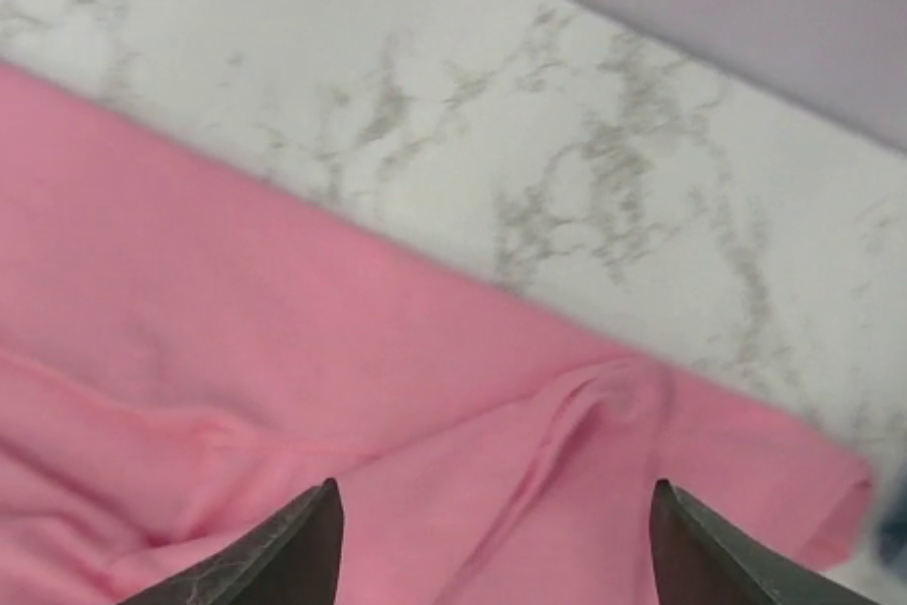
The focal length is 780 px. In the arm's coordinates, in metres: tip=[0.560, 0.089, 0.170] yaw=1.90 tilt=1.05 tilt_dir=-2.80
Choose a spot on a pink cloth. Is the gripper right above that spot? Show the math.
Pink cloth: pixel (135, 346)
Where the gripper would land: (504, 525)
Offset right in the picture ≈ -0.149 m
Offset up in the picture ≈ 0.072 m
Picture right, in the arm's axes = (cos(yaw), sin(yaw)) = (cos(1.90), sin(1.90)) = (-0.323, 0.946)
Picture up, in the arm's axes = (-sin(yaw), cos(yaw)) = (-0.946, -0.323)
Move = offset right × picture right + offset up × picture up = -0.149 × (-0.323, 0.946) + 0.072 × (-0.946, -0.323) = (-0.020, -0.164) m
Goal = tip + move = (0.560, 0.089) + (-0.020, -0.164) = (0.540, -0.075) m
Distance to move = √((-0.020)² + (-0.164)²) = 0.165 m
Lined up (within 0.02 m)? 0.165 ≥ 0.02, so no
